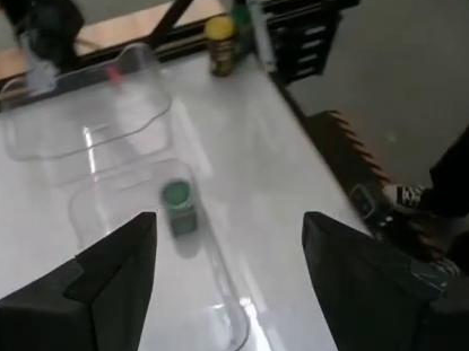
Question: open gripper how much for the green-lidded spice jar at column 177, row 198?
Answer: It's about 3.7 centimetres across.

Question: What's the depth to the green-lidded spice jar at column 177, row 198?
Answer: Roughly 47.0 centimetres.

